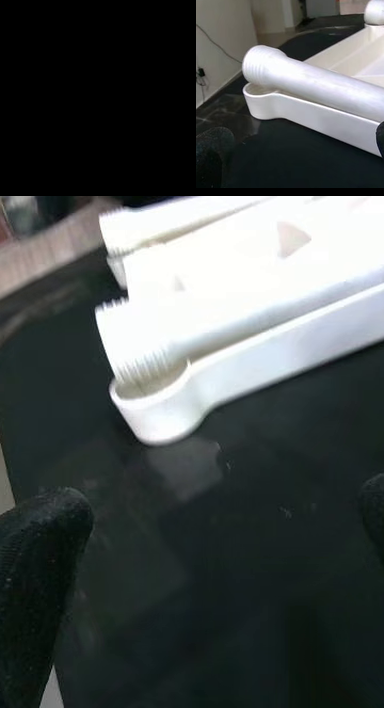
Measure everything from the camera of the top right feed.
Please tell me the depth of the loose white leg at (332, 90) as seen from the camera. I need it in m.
0.208m
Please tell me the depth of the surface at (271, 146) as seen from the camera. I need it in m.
0.238m
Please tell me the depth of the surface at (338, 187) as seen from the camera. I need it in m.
0.183m
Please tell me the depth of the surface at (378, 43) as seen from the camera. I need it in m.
0.417m
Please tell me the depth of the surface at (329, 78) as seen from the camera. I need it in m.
0.214m
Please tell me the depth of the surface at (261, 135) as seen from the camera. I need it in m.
0.259m
